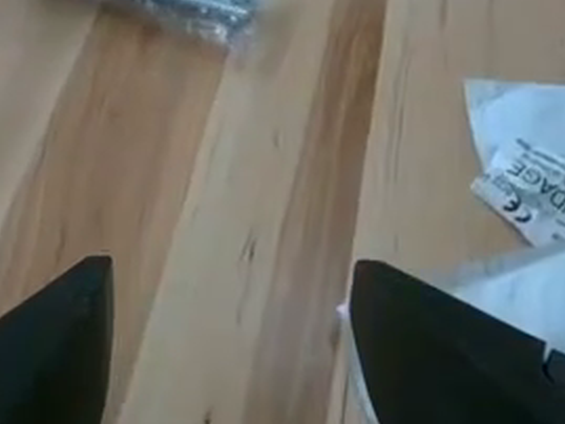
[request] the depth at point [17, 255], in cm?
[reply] The camera is 16.3 centimeters from point [17, 255].
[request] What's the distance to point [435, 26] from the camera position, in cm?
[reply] Close to 21.5 centimeters.
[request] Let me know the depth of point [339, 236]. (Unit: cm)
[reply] Somewhere near 17.5 centimeters.
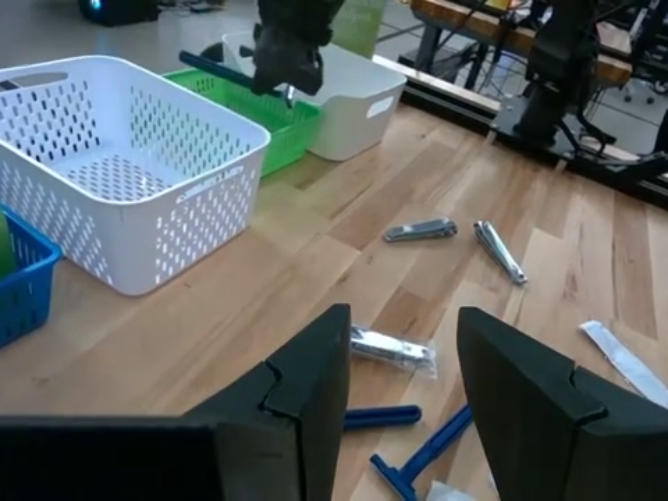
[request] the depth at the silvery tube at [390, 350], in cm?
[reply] The camera is 31.0 centimeters from the silvery tube at [390, 350].
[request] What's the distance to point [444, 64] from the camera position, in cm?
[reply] Close to 206.8 centimeters.
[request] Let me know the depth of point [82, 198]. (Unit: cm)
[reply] Somewhere near 26.0 centimeters.
